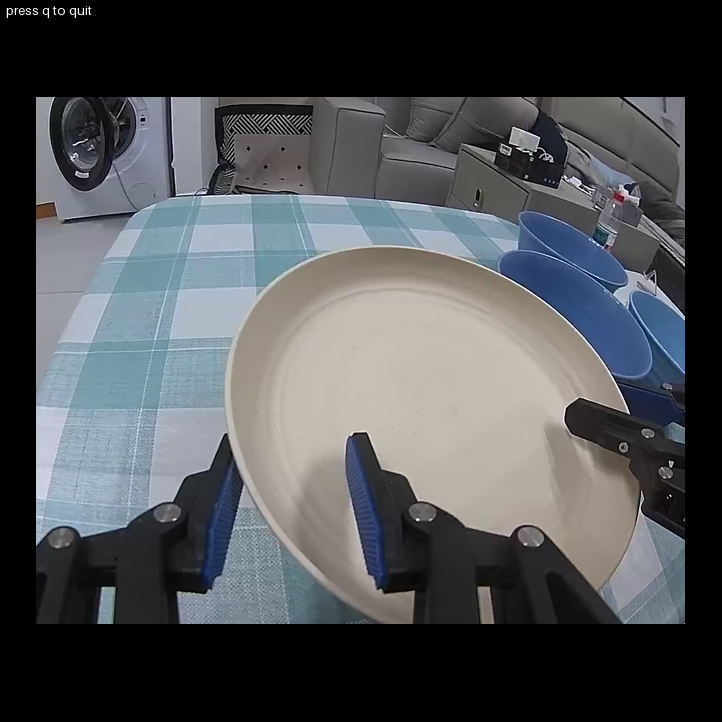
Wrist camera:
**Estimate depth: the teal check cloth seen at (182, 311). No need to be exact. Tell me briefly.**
Somewhere near 12 in.

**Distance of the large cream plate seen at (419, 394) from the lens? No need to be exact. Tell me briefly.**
Looks like 6 in.

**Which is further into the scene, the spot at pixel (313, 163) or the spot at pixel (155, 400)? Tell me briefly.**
Looks like the spot at pixel (313, 163).

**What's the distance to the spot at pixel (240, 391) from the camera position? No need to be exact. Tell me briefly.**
The spot at pixel (240, 391) sits about 5 in away.

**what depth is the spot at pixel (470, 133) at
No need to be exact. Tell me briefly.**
Estimated at 55 in.

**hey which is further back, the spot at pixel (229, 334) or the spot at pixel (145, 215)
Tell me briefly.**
The spot at pixel (145, 215), it's more distant.

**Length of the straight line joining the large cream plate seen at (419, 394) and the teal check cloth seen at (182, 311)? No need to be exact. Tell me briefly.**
Somewhere around 9 in.

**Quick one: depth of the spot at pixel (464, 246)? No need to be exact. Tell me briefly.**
Depth: 20 in.

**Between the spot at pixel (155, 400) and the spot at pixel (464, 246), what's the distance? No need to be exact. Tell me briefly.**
About 18 in apart.

